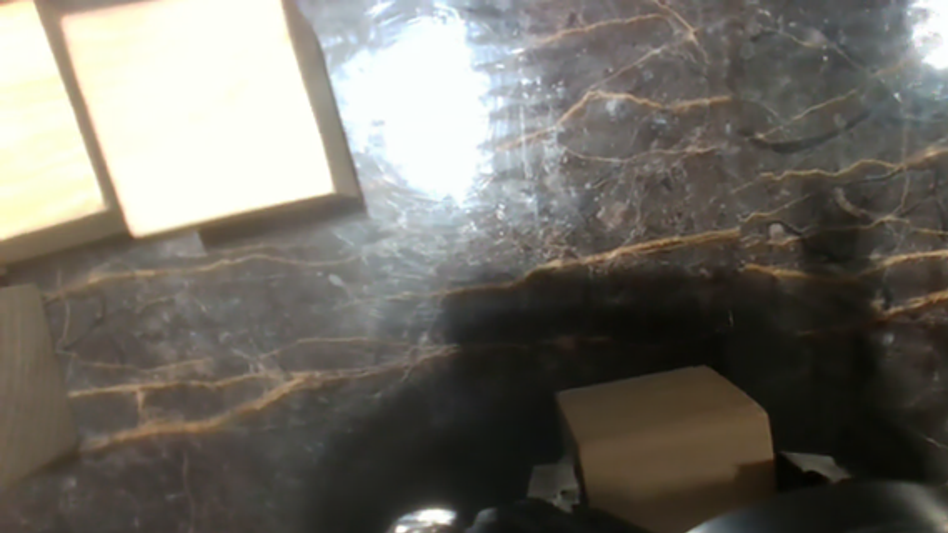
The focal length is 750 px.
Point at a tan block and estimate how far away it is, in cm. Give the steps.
Position in the image: (39, 433)
Endpoints: (39, 293), (39, 467)
Size in pixels = 467 - 293 = 174 px
Real size: about 4.9 cm
Distance from the camera = focal length * real size / size in pixels = 750 * 4.9 / 174 = 21.1 cm
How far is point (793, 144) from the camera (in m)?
0.237
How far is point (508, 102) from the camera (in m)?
0.225
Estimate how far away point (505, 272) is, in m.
0.231
